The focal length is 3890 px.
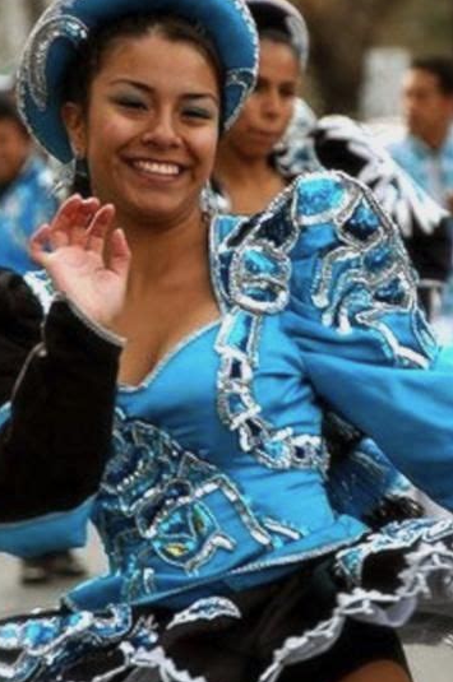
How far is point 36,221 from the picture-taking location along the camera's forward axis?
52.1ft

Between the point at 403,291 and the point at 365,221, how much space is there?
110mm

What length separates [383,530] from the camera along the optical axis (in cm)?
525

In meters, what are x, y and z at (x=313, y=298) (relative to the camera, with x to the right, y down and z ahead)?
(0.12, -0.06, 5.27)

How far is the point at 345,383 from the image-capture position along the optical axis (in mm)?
5230

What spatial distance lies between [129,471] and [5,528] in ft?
0.64

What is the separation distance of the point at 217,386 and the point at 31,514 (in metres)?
0.30

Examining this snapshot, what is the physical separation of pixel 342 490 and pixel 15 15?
107 feet

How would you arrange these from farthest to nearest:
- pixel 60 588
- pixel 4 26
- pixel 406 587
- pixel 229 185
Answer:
1. pixel 4 26
2. pixel 60 588
3. pixel 229 185
4. pixel 406 587

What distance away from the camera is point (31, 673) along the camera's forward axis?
5050 millimetres

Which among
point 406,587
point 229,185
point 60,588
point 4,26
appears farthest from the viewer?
point 4,26

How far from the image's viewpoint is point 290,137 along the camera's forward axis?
375 inches

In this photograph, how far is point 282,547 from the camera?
5.14 meters

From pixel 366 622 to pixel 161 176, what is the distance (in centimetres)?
72

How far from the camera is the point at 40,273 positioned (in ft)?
18.1

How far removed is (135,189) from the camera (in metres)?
5.35

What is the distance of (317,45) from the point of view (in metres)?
42.4

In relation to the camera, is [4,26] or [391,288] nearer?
[391,288]

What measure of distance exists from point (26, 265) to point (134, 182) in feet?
31.1

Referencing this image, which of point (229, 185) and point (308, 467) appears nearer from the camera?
point (308, 467)

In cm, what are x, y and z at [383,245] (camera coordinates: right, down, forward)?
(21, -13, 533)

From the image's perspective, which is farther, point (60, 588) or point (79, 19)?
point (60, 588)

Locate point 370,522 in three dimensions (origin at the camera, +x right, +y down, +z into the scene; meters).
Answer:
(0.20, 0.26, 5.48)
